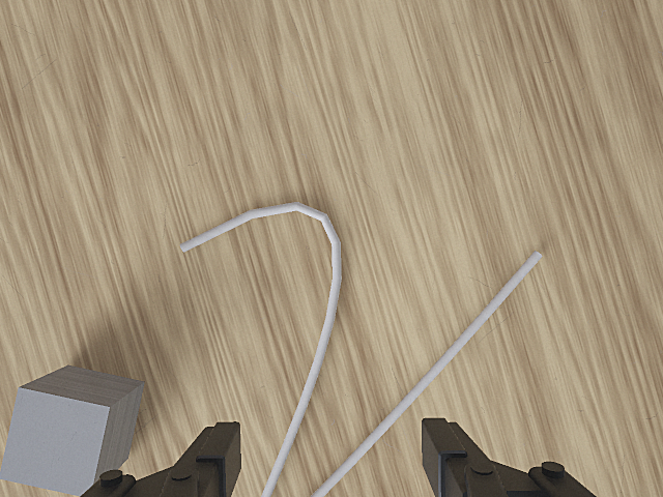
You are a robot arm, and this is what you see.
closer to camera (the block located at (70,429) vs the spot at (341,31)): the block located at (70,429)
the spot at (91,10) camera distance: 25 cm
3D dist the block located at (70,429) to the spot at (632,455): 27 cm
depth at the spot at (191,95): 25 cm
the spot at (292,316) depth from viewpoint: 25 cm
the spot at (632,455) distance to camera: 25 cm
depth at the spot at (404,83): 25 cm
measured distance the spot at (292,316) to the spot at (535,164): 14 cm
